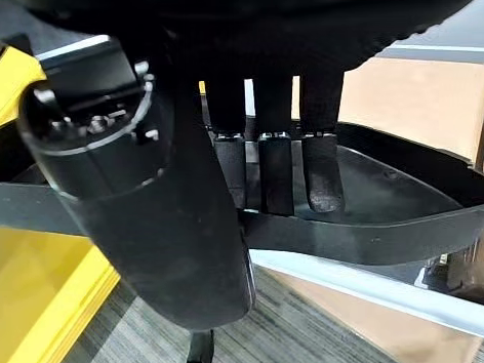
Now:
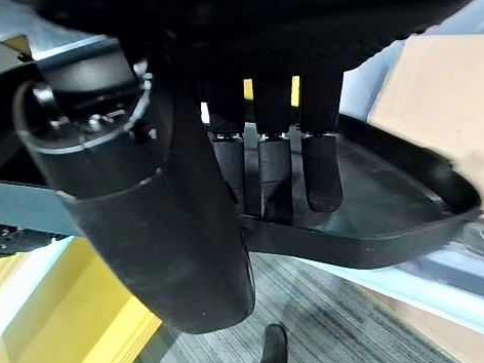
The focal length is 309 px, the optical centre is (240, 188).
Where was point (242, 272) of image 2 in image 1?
on the gripper
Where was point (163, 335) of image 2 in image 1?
[85, 345]
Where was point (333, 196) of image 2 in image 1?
moved
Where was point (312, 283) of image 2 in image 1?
hidden
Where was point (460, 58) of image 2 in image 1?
hidden
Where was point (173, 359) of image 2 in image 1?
out of view
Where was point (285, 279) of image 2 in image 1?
hidden
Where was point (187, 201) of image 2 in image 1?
on the gripper
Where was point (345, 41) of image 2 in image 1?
on the gripper
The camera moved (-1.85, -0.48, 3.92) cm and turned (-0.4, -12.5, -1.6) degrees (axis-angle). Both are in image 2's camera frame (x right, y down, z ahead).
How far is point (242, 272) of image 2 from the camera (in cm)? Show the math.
In image 1: it moves with the camera, so can't triangulate
Depth by eye ≈ 9.1 cm
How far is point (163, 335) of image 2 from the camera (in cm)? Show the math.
In image 1: (85, 345)
Lens distortion: small
With the camera's turn undone = (85, 345) rotated by (0.4, 12.5, 1.6) degrees = (159, 327)
Shift in y = 327 − 335 = -8 px, too small to triangulate
Depth by eye ≈ 93.6 cm
